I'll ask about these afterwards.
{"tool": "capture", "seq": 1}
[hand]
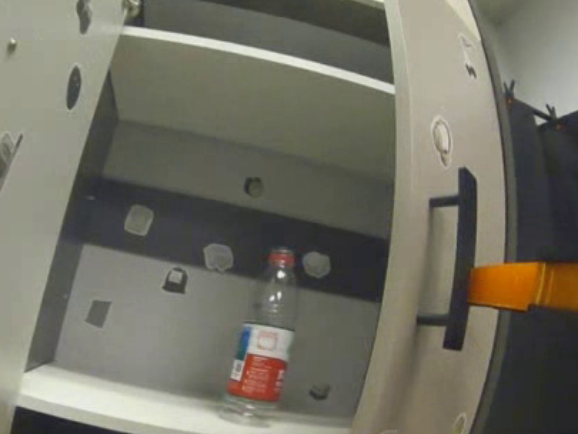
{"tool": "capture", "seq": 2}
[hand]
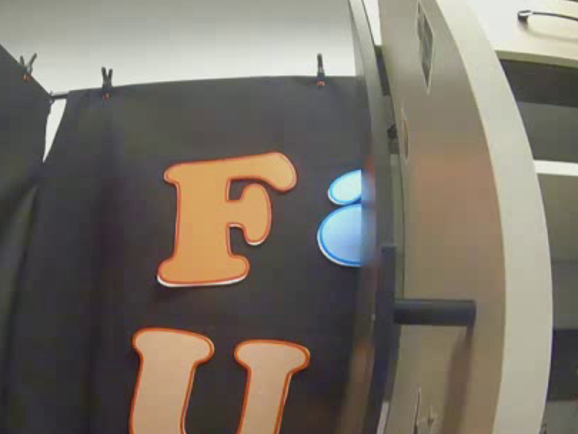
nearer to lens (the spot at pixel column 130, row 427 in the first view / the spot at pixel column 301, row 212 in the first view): the spot at pixel column 130, row 427 in the first view
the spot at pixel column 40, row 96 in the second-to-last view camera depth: 26.0 cm
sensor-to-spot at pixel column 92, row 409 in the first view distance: 35.7 cm
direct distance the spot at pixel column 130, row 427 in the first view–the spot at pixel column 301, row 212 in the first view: 48.0 cm
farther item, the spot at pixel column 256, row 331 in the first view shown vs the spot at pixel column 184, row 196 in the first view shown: the spot at pixel column 184, row 196 in the first view shown
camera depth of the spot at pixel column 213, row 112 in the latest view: 102.9 cm
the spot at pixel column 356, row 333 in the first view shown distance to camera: 73.6 cm
